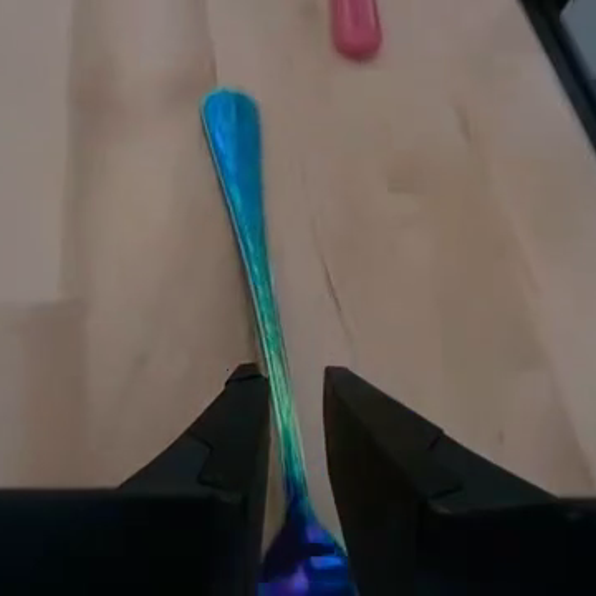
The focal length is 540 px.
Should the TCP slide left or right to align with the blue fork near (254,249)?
left

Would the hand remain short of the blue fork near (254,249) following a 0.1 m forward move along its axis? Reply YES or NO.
NO

